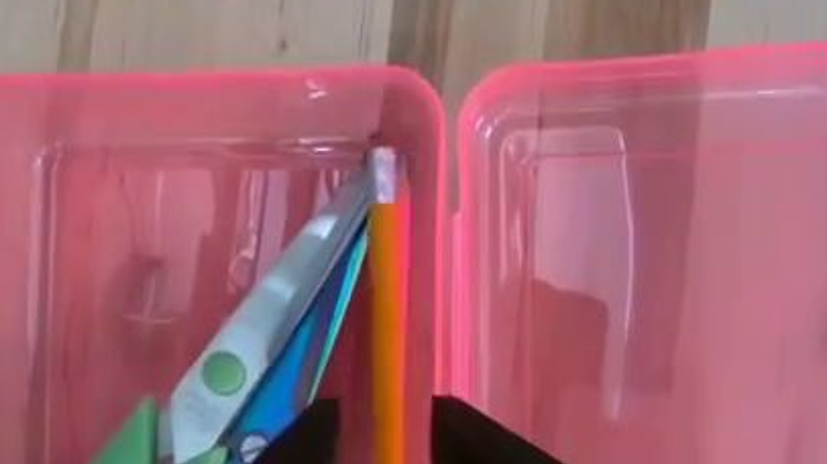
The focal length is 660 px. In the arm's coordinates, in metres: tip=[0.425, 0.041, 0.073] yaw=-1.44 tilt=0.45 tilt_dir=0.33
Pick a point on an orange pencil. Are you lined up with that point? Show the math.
Orange pencil: at (390, 379)
Going straight down, the gripper lands at: (395, 404)
Gap right in the picture ~ -0.001 m
Gap up in the picture ~ 0.005 m
Picture right, in the arm's axes = (cos(yaw), sin(yaw)) = (cos(-1.44), sin(-1.44)) = (0.130, -0.991)
Picture up, in the arm's axes = (-sin(yaw), cos(yaw)) = (0.991, 0.130)
Move = gap right * picture right + gap up * picture up = -0.001 * (0.130, -0.991) + 0.005 * (0.991, 0.130) = (0.005, 0.002) m
Goal = tip + move = (0.425, 0.041) + (0.005, 0.002) = (0.430, 0.043) m
Length of the move = sqrt(0.005**2 + 0.002**2) = 0.005 m
Lined up (within 0.02 m)? 0.005 < 0.02, so yes
